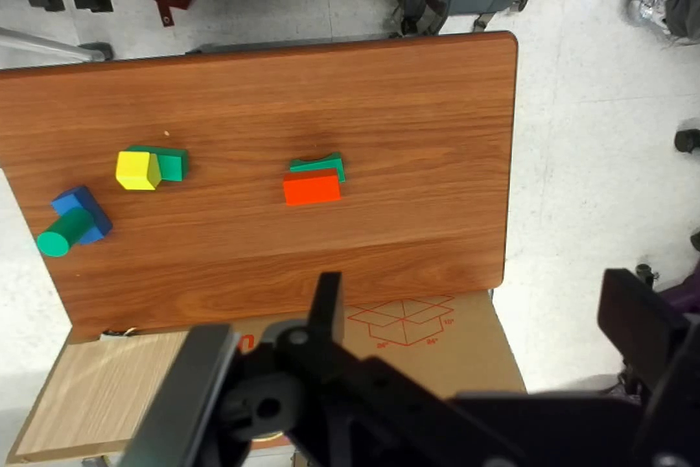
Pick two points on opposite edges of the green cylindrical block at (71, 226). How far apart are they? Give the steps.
True size ≈ 6.4 cm
Endpoints: (42, 253), (88, 212)
Size in pixels = √((88 - 42)² + (253 - 212)²) = 62 px
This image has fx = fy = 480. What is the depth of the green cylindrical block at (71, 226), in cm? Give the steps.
Depth = focal length · true size / size in pixels = 480 · 6.4 / 62 = 49.5 cm
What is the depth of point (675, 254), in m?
1.653
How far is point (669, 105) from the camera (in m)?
1.403
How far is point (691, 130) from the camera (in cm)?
144.1
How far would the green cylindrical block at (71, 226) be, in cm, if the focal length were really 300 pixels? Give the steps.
Depth = focal length · true size / size in pixels = 300 · 6.4 / 62 = 31.0 cm
